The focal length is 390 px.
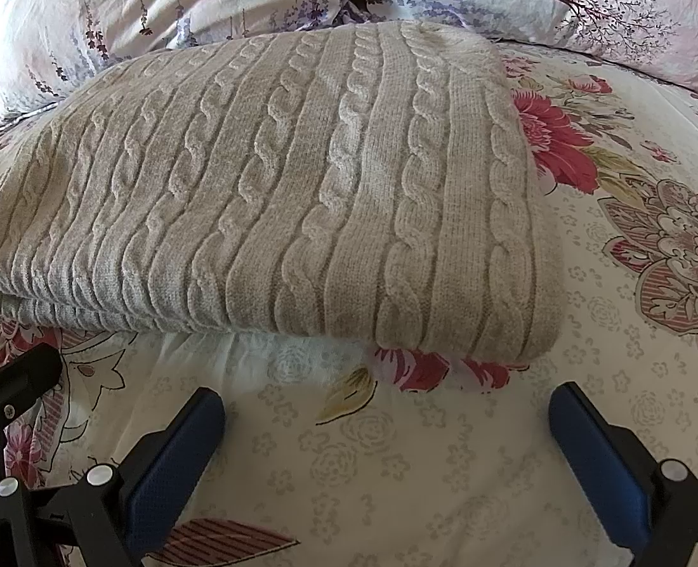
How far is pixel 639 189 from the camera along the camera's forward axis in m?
0.165

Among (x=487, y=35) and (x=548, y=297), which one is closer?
(x=548, y=297)

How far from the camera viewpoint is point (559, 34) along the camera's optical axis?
266 millimetres

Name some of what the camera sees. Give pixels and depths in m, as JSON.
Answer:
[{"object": "floral bedspread", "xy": [673, 373], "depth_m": 0.104}]

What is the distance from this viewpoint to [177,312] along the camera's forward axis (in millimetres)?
110

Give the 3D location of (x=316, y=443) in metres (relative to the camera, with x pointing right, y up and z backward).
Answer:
(-0.010, -0.046, -0.107)

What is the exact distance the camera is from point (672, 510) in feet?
0.147

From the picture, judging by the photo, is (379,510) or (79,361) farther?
(79,361)

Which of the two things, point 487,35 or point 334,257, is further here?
point 487,35

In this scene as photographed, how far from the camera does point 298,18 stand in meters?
0.277

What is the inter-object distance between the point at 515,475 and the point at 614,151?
0.197 meters

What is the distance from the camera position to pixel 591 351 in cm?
11.5

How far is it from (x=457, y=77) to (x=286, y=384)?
0.138 meters

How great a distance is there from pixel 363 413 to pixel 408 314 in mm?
34

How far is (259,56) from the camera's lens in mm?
167

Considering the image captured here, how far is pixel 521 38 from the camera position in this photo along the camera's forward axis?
0.285m

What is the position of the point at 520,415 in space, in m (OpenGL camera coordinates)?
(0.051, -0.040, -0.105)

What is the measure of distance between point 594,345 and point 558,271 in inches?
1.73
